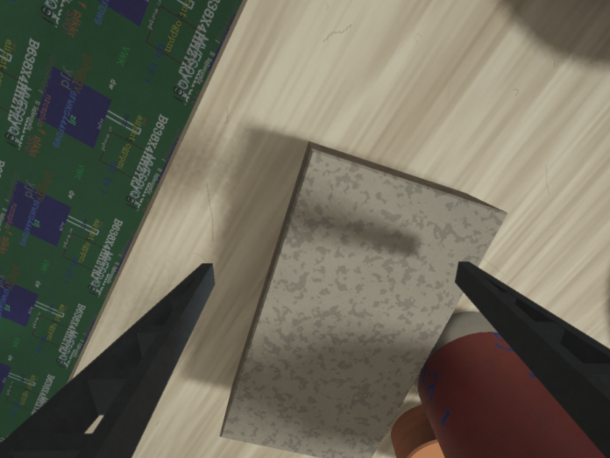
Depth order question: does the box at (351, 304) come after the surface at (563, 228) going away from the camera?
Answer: No.
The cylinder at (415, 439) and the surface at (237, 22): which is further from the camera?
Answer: The cylinder at (415, 439).
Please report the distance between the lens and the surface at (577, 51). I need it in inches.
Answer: 4.5 inches.
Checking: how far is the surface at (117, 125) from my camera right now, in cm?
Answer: 81.1 centimetres.
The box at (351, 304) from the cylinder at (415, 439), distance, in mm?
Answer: 95 millimetres.
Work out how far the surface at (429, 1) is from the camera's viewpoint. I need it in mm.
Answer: 107 millimetres.
